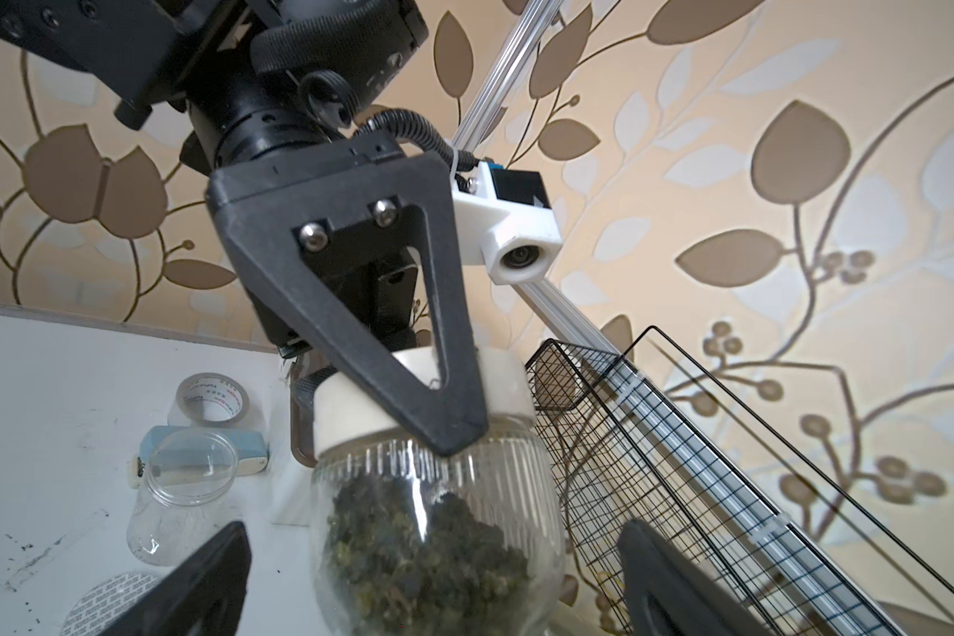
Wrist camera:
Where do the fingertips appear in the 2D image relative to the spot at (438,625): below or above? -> above
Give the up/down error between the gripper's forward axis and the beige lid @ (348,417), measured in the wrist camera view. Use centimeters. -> up 1.9 centimeters
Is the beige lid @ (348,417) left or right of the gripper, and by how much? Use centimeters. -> left 2.4 centimeters
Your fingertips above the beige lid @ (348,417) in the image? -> no
